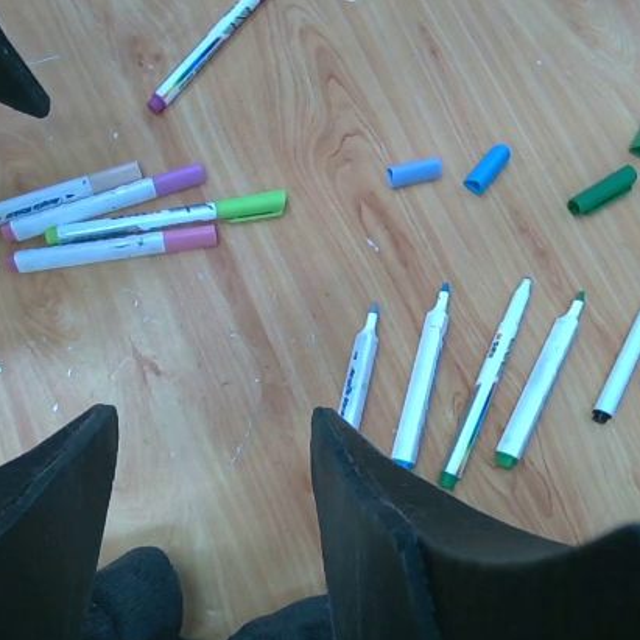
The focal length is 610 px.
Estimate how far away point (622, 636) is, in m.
0.036
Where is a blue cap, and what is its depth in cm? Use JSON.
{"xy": [480, 179], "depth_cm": 35.4}
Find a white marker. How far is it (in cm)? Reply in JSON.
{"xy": [632, 351], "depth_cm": 33.8}
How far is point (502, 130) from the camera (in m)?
0.370
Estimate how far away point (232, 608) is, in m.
0.322
